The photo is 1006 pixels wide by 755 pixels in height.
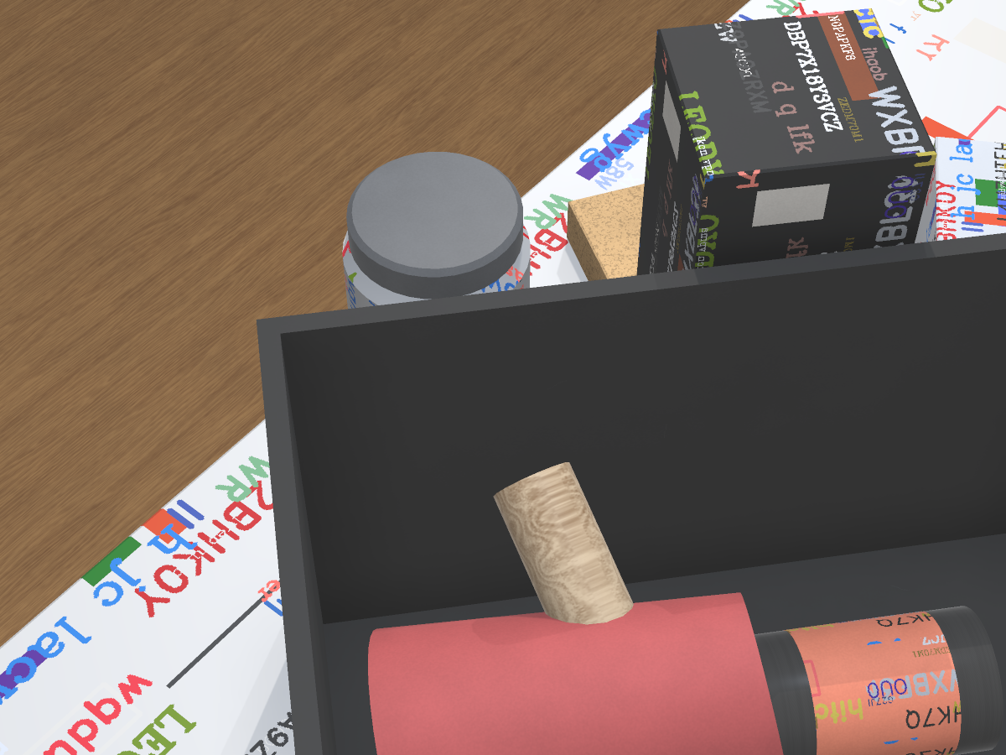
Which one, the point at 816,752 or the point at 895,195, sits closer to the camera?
the point at 895,195

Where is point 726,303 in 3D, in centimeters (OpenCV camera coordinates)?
(7.1, -2.4, 56.5)

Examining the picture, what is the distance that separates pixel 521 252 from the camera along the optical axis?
62.3 cm

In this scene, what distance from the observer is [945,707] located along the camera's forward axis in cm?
60.0

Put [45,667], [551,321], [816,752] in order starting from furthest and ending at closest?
[45,667]
[816,752]
[551,321]

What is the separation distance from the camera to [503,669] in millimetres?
499

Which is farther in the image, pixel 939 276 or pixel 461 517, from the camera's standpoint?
pixel 461 517

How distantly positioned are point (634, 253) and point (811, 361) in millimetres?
185

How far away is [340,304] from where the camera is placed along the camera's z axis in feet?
6.571

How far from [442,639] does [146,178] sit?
1703 mm

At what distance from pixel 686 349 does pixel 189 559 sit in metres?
0.231

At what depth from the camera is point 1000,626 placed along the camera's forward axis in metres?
0.670

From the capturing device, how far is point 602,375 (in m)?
0.583

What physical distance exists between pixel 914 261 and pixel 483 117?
1.674 metres

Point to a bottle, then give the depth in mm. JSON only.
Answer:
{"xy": [885, 685], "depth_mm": 598}

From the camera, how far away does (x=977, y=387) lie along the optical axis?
62.1 cm

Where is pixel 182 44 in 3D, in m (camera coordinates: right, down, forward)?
(-0.416, -0.432, 2.295)

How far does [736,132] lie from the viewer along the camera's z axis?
55.5cm
